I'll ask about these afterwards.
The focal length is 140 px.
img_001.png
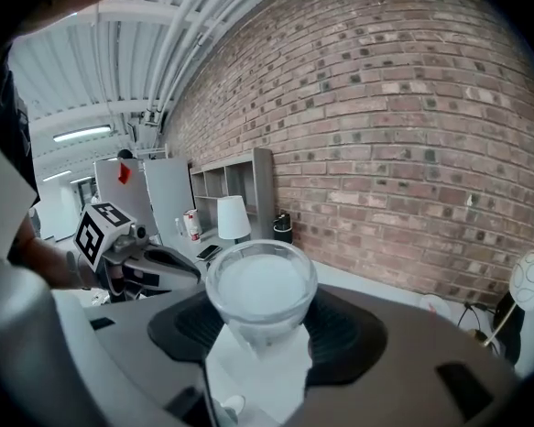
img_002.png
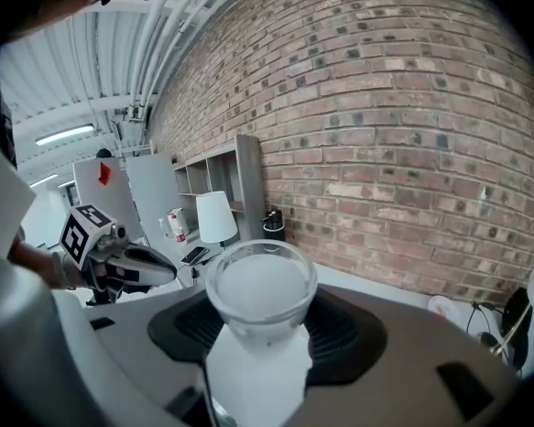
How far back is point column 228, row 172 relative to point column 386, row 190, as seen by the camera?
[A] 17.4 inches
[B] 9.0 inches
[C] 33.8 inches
A

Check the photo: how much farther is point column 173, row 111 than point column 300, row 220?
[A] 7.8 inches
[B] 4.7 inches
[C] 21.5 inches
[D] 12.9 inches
C

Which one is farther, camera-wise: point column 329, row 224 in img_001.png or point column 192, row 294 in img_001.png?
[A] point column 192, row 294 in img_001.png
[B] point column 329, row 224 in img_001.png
B

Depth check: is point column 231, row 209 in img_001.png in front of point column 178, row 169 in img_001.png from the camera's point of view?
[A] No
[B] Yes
B

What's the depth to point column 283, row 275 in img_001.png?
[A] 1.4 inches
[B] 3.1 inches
B

